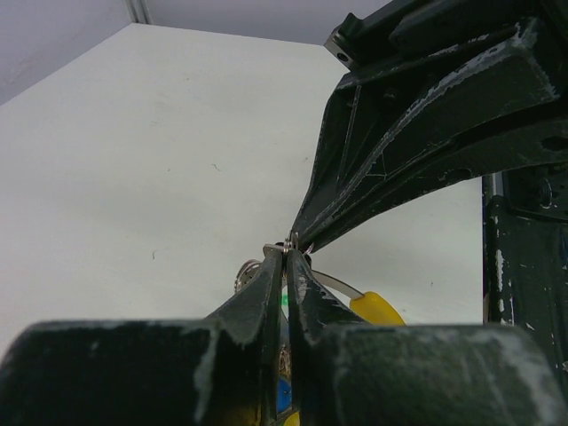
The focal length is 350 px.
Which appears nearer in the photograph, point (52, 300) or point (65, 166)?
point (52, 300)

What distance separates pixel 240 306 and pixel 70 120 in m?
0.539

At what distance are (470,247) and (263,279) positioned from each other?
29.9cm

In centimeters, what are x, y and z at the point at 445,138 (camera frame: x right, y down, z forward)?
(5.4, -2.5, 11.8)

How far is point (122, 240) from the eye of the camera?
355mm

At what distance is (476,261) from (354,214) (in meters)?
0.239

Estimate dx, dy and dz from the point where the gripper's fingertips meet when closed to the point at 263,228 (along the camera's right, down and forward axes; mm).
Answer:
(-25, -2, 211)

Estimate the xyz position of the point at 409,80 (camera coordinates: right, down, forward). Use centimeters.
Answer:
(4.5, -5.0, 12.9)

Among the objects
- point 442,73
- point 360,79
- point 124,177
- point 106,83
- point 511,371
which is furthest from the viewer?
point 106,83

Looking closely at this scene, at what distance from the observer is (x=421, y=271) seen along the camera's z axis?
0.323 meters

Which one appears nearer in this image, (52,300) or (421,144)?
(421,144)

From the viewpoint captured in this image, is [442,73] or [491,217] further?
[491,217]

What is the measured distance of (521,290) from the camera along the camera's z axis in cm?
30.6

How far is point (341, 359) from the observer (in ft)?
0.103

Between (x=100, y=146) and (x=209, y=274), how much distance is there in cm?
26.4

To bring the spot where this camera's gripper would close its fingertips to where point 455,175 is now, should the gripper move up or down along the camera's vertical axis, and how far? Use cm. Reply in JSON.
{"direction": "up", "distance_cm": 3.3}

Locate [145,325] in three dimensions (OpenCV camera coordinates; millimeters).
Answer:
(-14, 11, 34)

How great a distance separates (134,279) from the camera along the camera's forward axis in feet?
1.063

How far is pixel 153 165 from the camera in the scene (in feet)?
1.408

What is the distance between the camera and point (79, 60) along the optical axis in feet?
2.040

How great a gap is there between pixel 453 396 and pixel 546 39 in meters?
0.096

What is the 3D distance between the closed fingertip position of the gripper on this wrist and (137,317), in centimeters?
21.1

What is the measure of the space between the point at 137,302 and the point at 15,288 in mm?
120

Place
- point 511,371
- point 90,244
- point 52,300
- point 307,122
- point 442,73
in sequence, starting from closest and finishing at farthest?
point 511,371 < point 442,73 < point 52,300 < point 90,244 < point 307,122

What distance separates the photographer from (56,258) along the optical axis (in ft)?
1.121

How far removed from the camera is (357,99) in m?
0.151

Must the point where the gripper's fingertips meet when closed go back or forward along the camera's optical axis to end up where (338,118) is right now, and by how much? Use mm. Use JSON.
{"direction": "forward", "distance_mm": 22}
